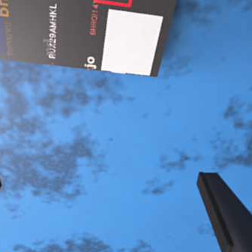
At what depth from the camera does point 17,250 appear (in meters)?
0.31

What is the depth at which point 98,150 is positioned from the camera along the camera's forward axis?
23.7 cm

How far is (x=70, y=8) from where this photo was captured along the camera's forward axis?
150 mm

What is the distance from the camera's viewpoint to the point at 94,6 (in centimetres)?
15.2

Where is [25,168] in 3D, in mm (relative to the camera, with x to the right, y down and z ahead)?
(-97, 41, 241)

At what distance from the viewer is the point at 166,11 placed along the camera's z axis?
0.16 m

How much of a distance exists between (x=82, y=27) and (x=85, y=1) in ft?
0.05

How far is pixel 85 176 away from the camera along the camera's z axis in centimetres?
25.3

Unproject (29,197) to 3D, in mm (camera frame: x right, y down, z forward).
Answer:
(-102, 75, 263)

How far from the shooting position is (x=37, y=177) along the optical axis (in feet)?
0.82

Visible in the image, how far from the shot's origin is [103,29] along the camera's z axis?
0.16m

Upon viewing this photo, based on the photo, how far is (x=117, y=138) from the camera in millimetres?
232

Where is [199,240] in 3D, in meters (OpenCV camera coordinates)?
(0.090, 0.142, 0.329)
